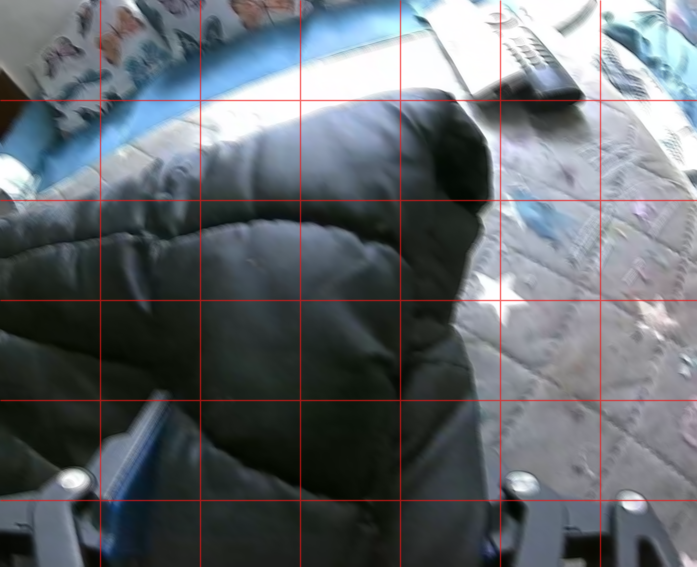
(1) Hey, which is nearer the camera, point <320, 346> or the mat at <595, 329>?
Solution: That's point <320, 346>.
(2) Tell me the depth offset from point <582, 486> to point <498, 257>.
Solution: Approximately 6.7 cm.
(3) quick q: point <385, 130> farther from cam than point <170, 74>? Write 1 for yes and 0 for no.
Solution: 0
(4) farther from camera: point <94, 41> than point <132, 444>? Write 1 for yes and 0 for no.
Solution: 1
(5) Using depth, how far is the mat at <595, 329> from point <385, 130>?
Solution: Around 14.7 cm, point to point.
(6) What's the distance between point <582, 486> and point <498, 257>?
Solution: Somewhere around 12.5 cm.
